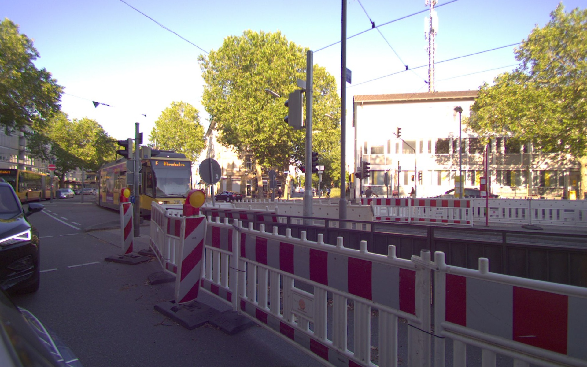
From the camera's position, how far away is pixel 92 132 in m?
65.6

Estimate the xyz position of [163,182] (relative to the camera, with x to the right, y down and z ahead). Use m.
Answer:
(-6.54, -0.02, 15.90)

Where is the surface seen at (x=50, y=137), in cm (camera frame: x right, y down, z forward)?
(-4785, -884, 6115)

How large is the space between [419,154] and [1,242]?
3856 cm

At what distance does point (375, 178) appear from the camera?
38187 millimetres

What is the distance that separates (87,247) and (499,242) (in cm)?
1105

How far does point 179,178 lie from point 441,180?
105 ft

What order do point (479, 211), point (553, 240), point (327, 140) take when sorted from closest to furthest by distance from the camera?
point (553, 240)
point (479, 211)
point (327, 140)

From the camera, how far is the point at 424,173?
120ft

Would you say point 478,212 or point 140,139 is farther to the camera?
point 478,212

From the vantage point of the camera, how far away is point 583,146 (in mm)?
26321

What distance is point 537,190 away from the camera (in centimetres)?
3460

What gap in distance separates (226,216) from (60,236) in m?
7.12

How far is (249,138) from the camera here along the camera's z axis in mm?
35523

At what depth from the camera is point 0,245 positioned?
371 cm

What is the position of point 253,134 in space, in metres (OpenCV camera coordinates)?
(-4.10, -5.45, 35.42)

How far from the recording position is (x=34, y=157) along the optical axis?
59617mm

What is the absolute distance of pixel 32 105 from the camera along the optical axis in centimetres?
4017

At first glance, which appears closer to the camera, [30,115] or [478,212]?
[478,212]

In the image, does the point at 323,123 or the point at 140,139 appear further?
the point at 323,123

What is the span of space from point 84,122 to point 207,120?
4355 centimetres

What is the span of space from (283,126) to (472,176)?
23098 millimetres

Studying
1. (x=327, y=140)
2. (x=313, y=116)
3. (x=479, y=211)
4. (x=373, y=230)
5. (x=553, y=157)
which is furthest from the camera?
(x=327, y=140)
